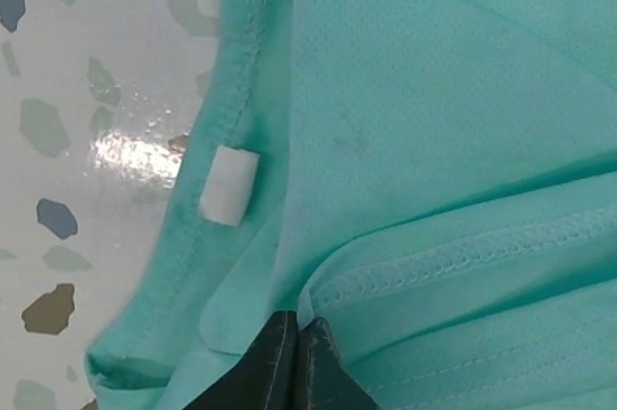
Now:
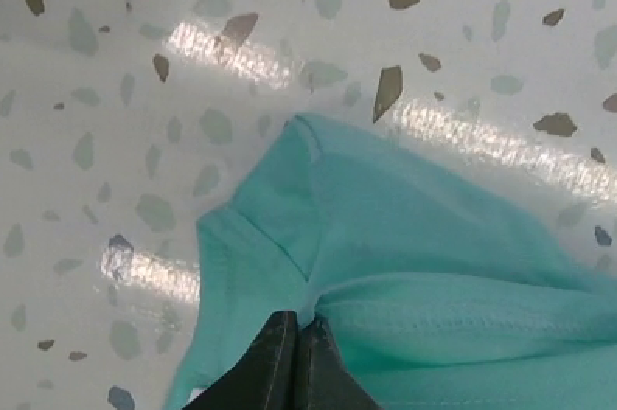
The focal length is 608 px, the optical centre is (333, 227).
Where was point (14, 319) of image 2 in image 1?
out of view
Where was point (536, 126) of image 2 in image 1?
out of view
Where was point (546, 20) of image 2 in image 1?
out of view
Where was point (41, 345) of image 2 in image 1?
out of view
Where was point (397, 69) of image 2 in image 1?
out of view
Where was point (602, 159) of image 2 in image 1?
out of view
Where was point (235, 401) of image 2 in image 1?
on the gripper
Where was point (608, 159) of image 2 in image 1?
out of view
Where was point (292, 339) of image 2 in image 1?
on the gripper
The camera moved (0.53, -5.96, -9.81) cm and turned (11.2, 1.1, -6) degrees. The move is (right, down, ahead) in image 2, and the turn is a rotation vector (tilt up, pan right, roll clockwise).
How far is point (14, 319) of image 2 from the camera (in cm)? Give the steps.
Same point in image 1: out of view, so can't triangulate
Estimated depth ≈ 29.7 cm
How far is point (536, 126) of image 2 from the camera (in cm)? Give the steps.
Same point in image 1: out of view, so can't triangulate
Estimated depth ≈ 27.7 cm
